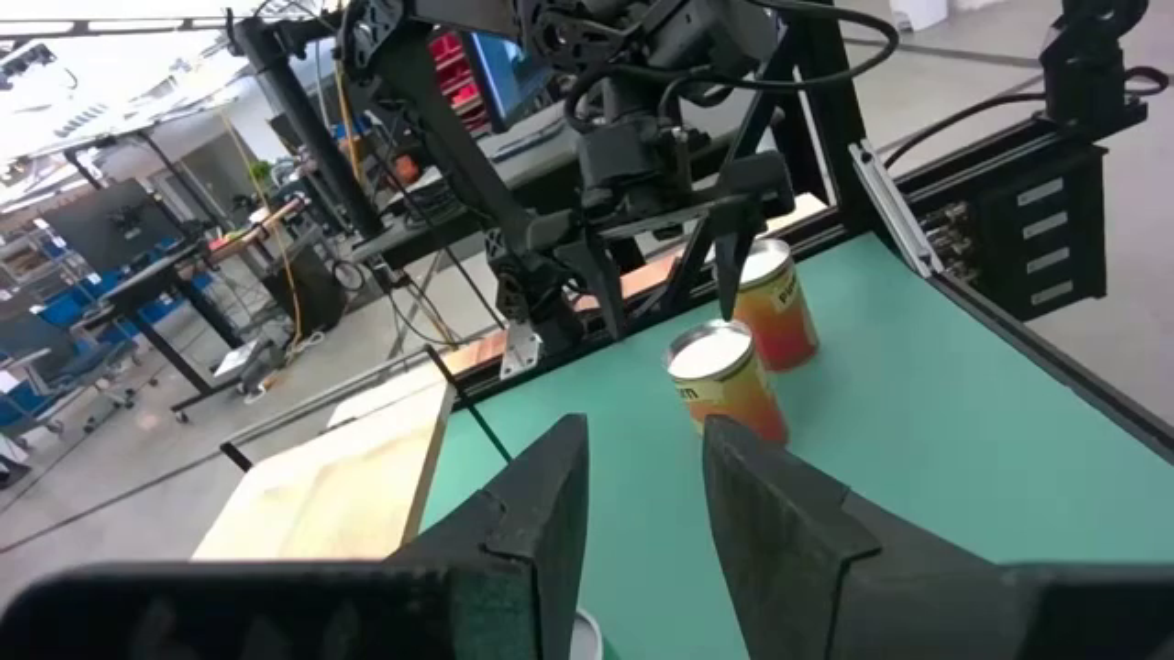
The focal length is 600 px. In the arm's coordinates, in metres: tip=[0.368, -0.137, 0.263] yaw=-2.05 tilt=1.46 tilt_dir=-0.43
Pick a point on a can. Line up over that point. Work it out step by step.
Can: at (710, 358)
Going straight down, the gripper lands: below the image
Offset right in the image ≈ 0.010 m
Offset up in the image ≈ 0.284 m
Image right, in the arm's axes = (cos(yaw), sin(yaw)) = (cos(-2.05), sin(-2.05)) = (-0.461, -0.887)
Image up, in the arm's axes = (-sin(yaw), cos(yaw)) = (0.887, -0.461)
Move = offset right × image right + offset up × image up = 0.010 × (-0.461, -0.887) + 0.284 × (0.887, -0.461) = (0.247, -0.140) m
New position = tip + move = (0.368, -0.137) + (0.247, -0.140) = (0.615, -0.277) m
Length of the move = √(0.247² + (-0.140)²) = 0.284 m
Lined up to begin with (within 0.02 m)? 0.284 ≥ 0.02, so no
